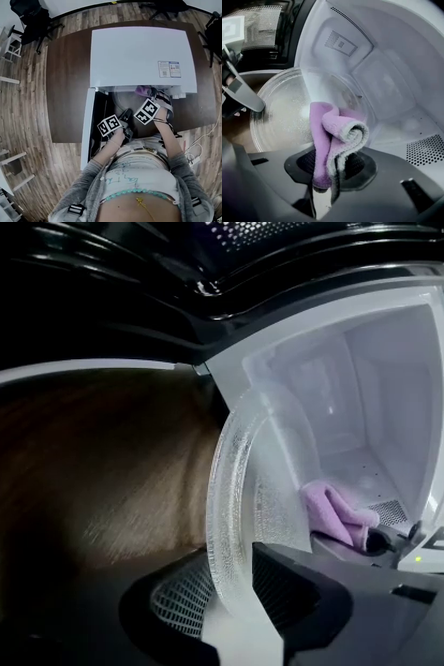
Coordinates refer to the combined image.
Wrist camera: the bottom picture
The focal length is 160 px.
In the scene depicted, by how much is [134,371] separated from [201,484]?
0.09 m

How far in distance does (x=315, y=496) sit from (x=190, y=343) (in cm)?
17.9

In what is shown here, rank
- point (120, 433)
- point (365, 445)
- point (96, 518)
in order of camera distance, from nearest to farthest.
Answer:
point (96, 518) → point (120, 433) → point (365, 445)

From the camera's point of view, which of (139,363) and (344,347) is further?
(344,347)

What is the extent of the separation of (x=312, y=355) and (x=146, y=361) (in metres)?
0.36

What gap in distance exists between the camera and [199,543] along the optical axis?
10.1 cm

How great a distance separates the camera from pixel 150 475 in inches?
3.47

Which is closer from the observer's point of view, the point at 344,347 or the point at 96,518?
the point at 96,518

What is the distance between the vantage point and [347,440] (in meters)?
0.35

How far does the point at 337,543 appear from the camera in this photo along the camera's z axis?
0.13 meters

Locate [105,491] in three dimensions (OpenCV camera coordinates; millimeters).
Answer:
(-54, 20, 64)

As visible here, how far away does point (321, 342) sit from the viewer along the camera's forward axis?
0.28 m

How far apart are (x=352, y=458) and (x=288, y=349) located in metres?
0.29

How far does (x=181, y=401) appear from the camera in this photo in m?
0.13

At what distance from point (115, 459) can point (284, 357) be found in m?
0.37

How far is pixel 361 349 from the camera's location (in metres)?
0.23

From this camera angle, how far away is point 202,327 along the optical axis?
79 mm

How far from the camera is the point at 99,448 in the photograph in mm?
68

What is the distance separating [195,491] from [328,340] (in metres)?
0.39

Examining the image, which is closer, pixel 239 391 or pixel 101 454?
pixel 101 454

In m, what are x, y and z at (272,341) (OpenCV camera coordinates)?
(0.038, -0.083, 0.117)

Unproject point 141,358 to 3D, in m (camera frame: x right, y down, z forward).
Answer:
(-0.044, -0.047, 0.080)

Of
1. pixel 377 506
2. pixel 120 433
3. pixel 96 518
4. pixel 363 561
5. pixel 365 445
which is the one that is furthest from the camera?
pixel 365 445
